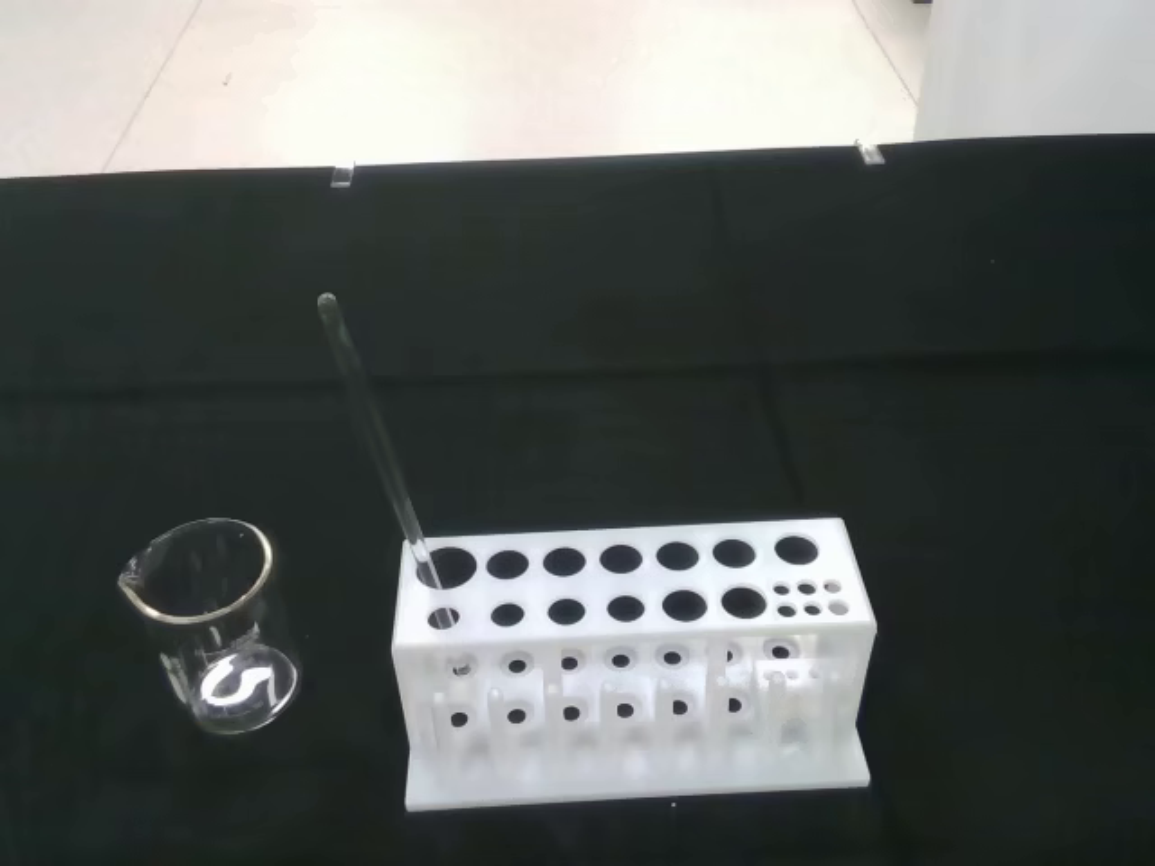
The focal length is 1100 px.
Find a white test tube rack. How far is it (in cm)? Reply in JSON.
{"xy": [627, 673], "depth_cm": 54.3}
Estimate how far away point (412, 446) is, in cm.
75.0
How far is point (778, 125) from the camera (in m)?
2.823
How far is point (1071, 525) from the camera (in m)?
0.688
